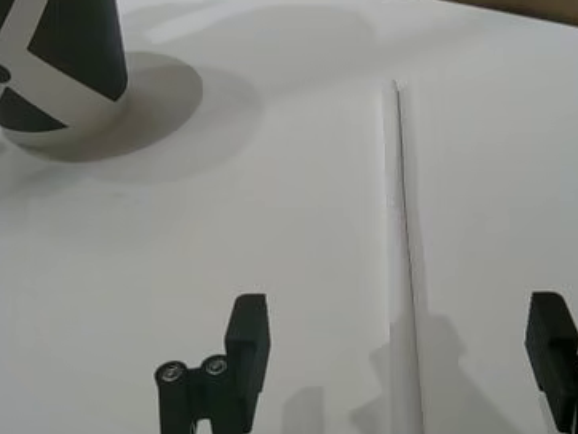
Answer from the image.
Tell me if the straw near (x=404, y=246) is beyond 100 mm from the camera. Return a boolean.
True
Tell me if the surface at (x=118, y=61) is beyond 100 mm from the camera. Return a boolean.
True
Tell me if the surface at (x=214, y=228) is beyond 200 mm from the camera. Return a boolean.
True
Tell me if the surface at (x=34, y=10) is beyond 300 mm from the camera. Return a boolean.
False
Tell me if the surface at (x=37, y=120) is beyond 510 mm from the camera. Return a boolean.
False
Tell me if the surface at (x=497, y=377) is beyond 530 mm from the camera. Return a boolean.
False
